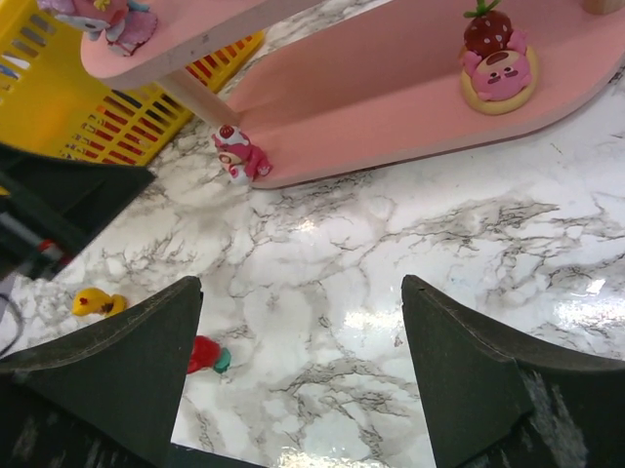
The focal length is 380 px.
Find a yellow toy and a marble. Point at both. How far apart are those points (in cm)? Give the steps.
Yellow toy: pixel (92, 299), depth: about 44.9 cm
Marble: pixel (511, 224), depth: about 28.8 cm
Difference across the image: about 42.0 cm
Depth difference = 44.9 - 28.8 = 16.1 cm
Distance = sqrt(difference across the image^2 + depth difference^2) = sqrt(42.0^2 + 16.1^2) = 45.0 cm
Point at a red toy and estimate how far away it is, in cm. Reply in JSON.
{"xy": [207, 355], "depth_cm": 34.7}
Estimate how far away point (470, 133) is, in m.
0.298
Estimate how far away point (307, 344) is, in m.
0.341
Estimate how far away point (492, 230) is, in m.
0.293
